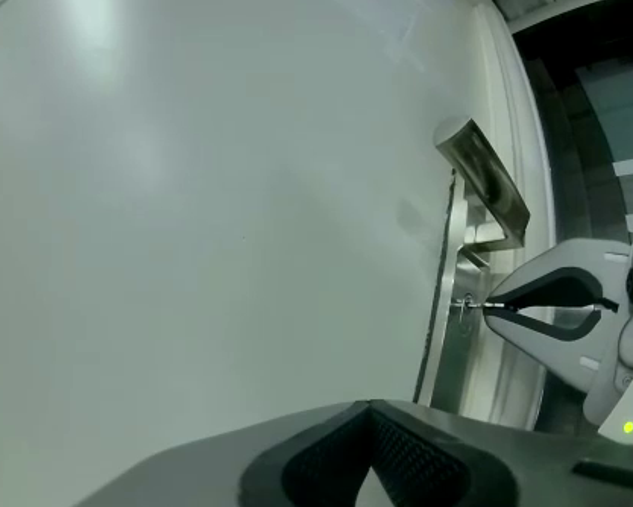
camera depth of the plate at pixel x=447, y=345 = 6.1 inches.
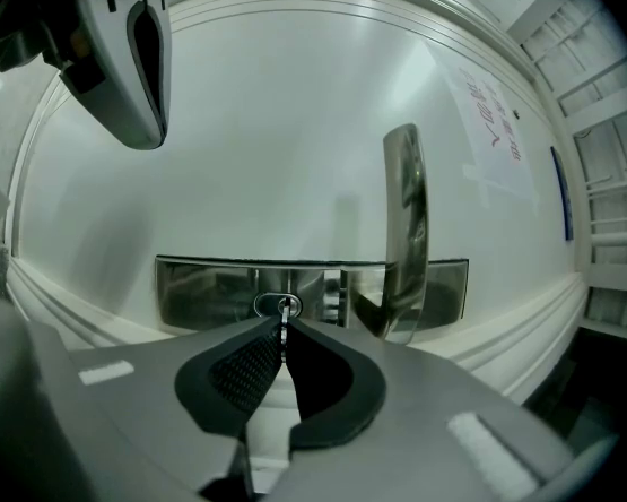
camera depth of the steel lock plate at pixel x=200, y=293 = 5.1 inches.
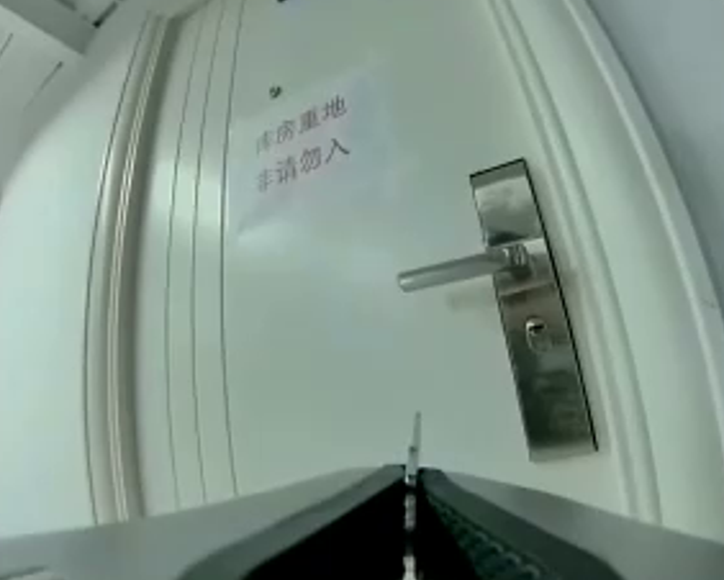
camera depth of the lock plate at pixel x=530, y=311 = 14.6 inches.
